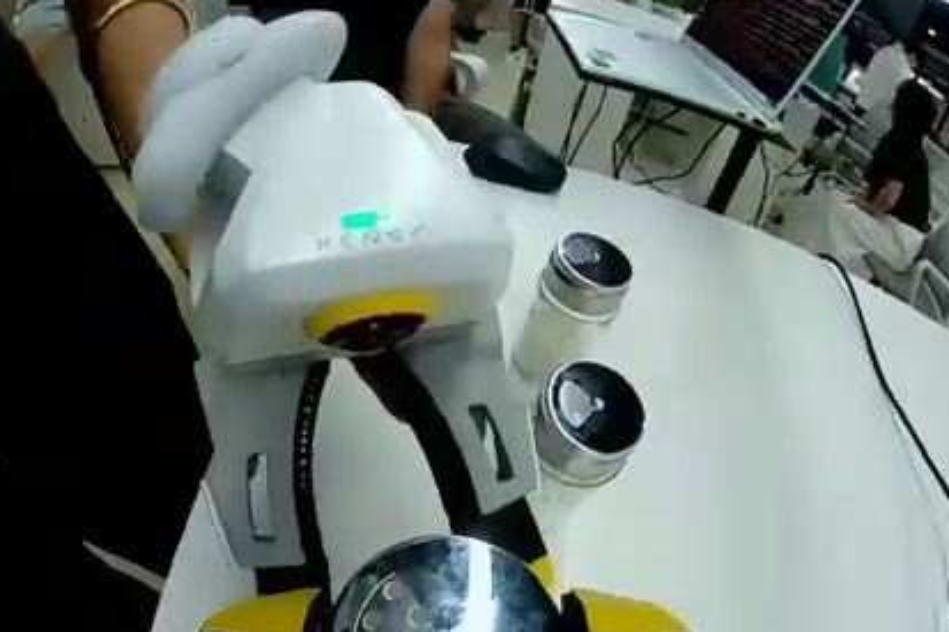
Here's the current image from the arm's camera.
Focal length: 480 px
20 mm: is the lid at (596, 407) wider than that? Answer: yes
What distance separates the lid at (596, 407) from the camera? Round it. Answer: about 18 cm
